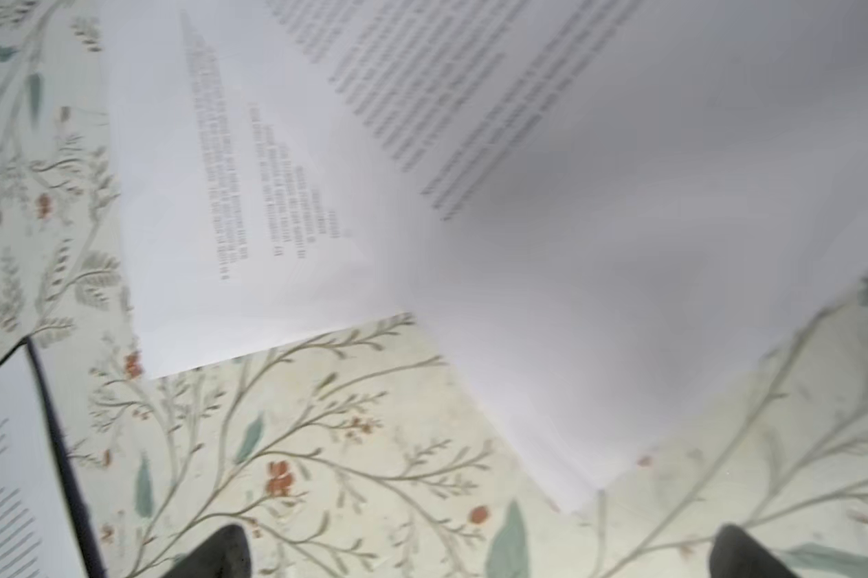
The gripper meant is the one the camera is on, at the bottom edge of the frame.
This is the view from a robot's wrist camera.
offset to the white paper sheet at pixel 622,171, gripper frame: Right by 48mm; up by 51mm; forward by 90mm
